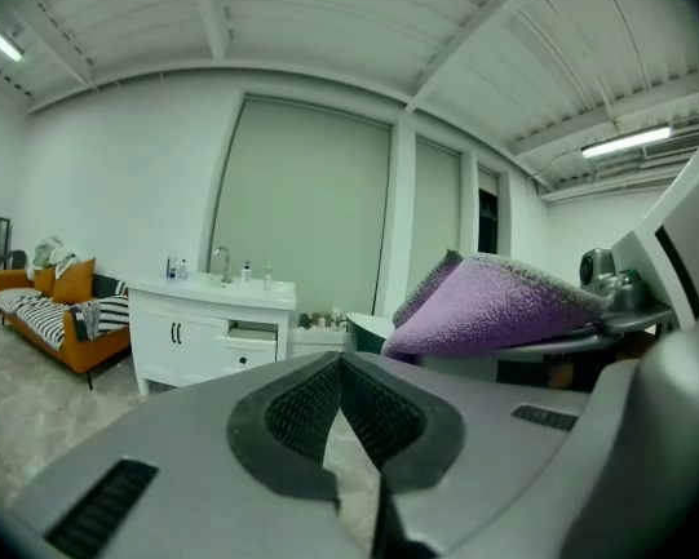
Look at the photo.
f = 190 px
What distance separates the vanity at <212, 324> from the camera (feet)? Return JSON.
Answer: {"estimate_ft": 2.9}
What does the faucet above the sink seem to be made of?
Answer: It seems to be made of shiny metal.
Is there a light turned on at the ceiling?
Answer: Yes, tube-style lights are glowing up there.
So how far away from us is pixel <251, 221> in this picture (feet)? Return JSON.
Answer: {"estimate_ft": 4.8}
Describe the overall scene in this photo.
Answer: A wide-angle view looks past a grey gripper with dark textured jaws into a bright room with white walls and exposed ceiling beams. A sofa with cushions stands on the left, a white cabinet with a sink and faucet is near the middle, and a purple cloth is on the right. Tall windows with pale coverings line the far wall.
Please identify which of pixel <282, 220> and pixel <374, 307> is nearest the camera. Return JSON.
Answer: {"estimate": "pixel <282, 220>"}
